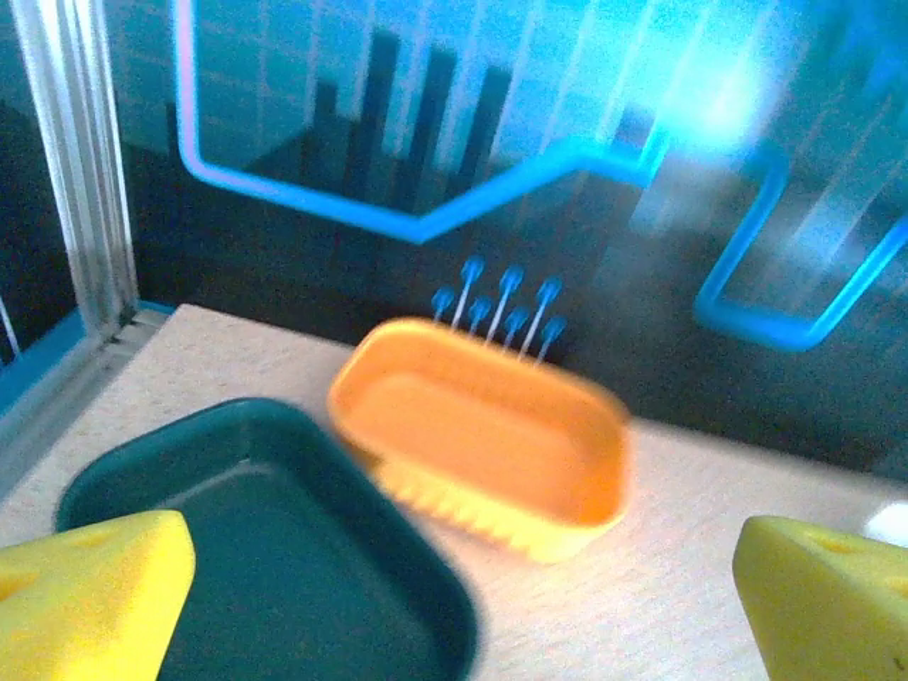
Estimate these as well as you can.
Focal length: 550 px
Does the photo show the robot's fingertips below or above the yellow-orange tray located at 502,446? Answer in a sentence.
The robot's fingertips appear below the yellow-orange tray located at 502,446 in the photo.
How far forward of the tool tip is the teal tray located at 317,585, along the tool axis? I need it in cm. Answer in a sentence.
Moving straight along its axis, the tool tip reaches the level of the teal tray located at 317,585 after 18.8 centimetres.
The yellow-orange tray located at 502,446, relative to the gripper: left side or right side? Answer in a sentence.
The lateral correction needed for the yellow-orange tray located at 502,446 is to the right.
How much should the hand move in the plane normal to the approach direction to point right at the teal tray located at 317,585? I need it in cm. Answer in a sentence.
To line the gripper up with the teal tray located at 317,585 in its own frame, it should move 9.8 centimetres to the left and 24.6 centimetres down.
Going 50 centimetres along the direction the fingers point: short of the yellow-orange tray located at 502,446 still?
nope
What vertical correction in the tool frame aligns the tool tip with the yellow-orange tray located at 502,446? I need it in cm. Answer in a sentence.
The TCP, moving up or down in the gripper's own frame to center on the yellow-orange tray located at 502,446, needs to go 24.9 centimetres down.
